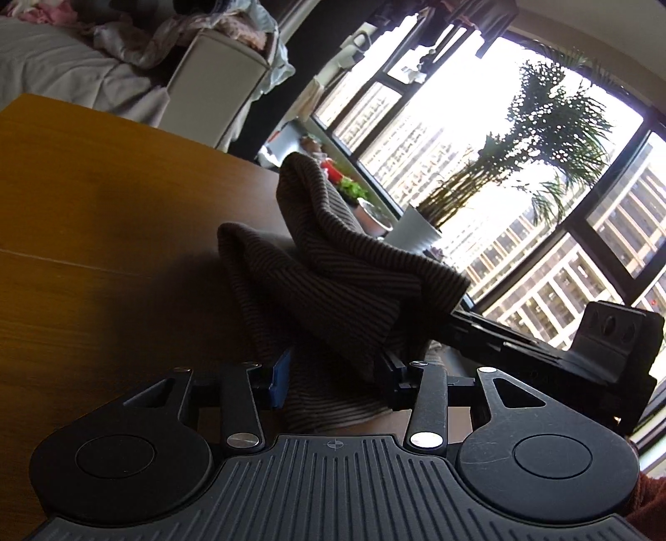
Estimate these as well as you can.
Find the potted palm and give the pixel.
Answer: x=479, y=179
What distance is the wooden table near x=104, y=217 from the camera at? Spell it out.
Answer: Nineteen centimetres.
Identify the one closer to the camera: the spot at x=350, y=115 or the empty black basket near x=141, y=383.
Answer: No empty black basket visible.
